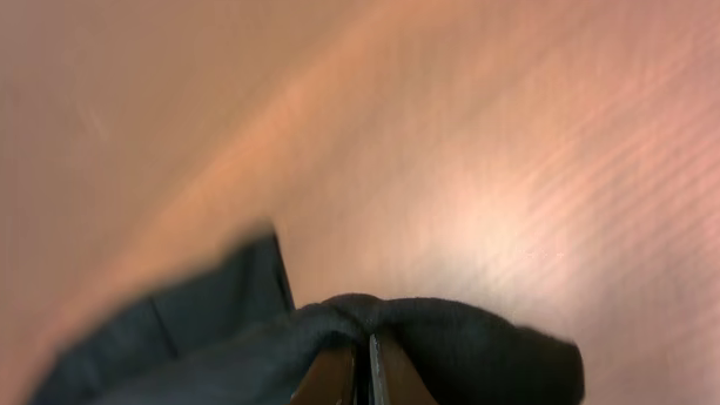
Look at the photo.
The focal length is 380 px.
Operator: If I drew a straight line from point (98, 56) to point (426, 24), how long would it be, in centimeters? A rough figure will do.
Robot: approximately 28 cm
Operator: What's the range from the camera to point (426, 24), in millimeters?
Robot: approximately 343 mm
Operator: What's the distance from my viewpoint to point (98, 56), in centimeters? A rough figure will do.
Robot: approximately 31 cm
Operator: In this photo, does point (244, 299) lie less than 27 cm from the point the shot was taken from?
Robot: no
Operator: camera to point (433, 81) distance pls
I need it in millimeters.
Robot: approximately 327 mm
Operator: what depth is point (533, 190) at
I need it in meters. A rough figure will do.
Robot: approximately 0.27 m
